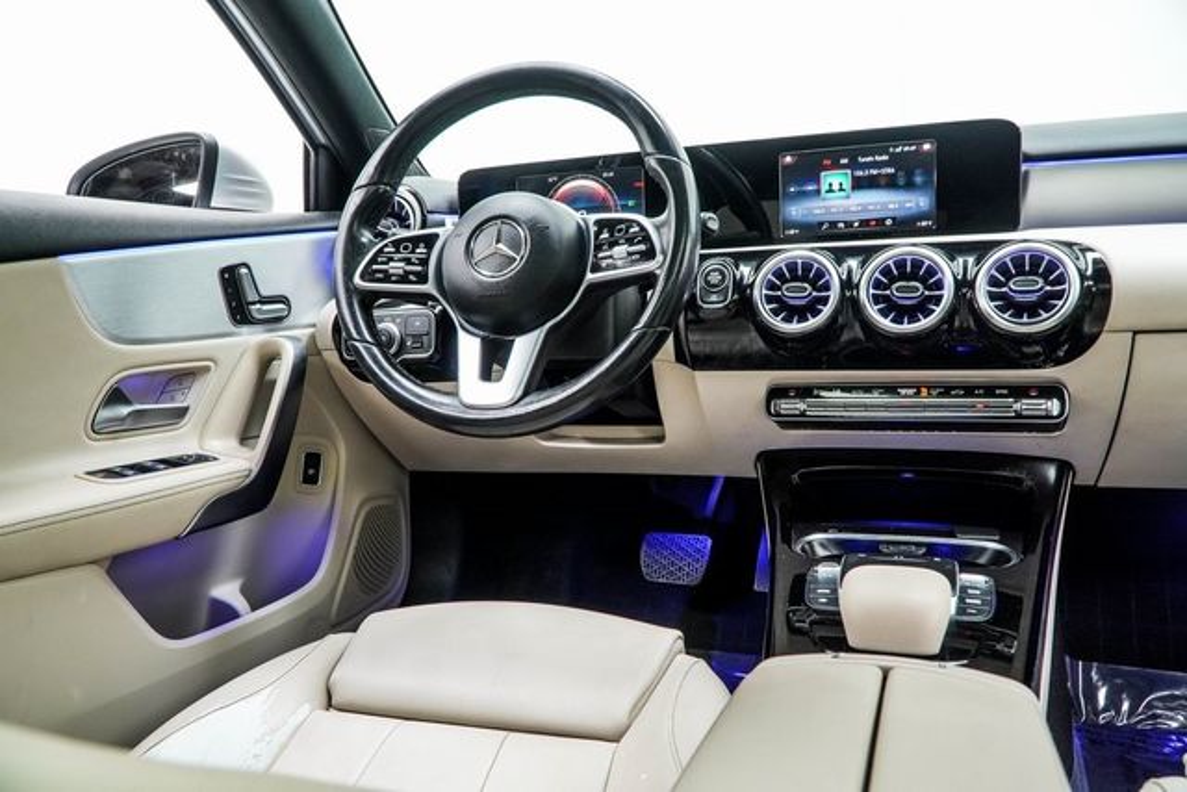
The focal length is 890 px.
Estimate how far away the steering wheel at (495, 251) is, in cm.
86.3
